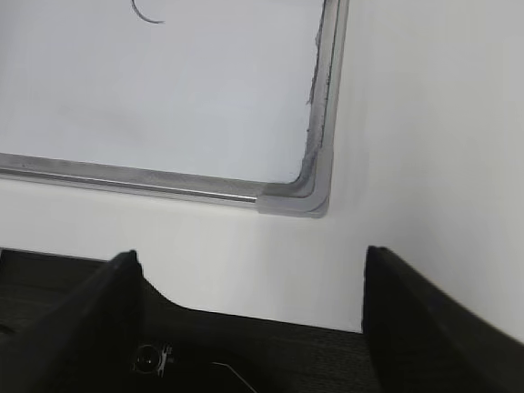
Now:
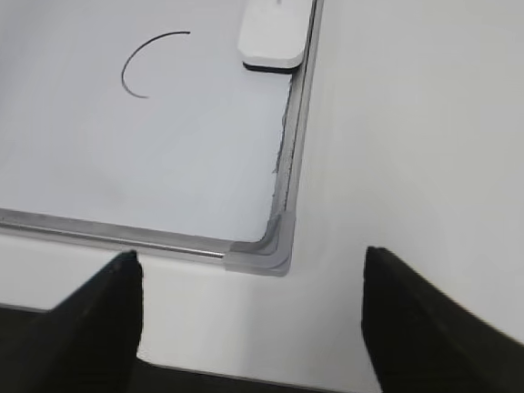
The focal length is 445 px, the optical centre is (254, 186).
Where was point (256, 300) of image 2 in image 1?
[292, 245]
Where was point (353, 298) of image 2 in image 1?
[398, 241]
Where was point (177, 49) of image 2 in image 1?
out of view
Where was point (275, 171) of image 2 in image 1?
[309, 102]
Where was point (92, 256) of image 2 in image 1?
[119, 202]
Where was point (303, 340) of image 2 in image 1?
[344, 286]
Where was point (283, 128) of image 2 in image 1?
[317, 49]
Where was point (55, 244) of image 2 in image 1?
[81, 190]
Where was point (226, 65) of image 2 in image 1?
out of view
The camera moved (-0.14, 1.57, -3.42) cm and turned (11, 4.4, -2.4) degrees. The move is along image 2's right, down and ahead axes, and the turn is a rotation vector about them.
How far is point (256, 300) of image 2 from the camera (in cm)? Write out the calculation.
In image 1: (292, 245)
Lens distortion: small
With the camera's turn undone = (292, 245) rotated by (-11, -4.4, 2.4) degrees = (254, 336)
Parallax in y = 336 - 300 = 36 px
Pixels from centre = 336 - 186 = 150 px
Depth = (focal length * move down - pixels from centre * move ahead) / parallax = (445 * 1.57 - 150 * (-3.42)) / 36 = (698.65 - (-513)) / 36 = 1211.65 / 36 = 33.7 cm
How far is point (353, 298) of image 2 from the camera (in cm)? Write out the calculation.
In image 1: (398, 241)
Lens distortion: small
With the camera's turn undone = (398, 241) rotated by (-11, -4.4, 2.4) degrees = (362, 334)
Parallax in y = 334 - 298 = 36 px
Pixels from centre = 334 - 186 = 148 px
Depth = (focal length * move down - pixels from centre * move ahead) / parallax = (445 * 1.57 - 148 * (-3.42)) / 36 = (698.65 - (-506.16)) / 36 = 1204.81 / 36 = 33.5 cm
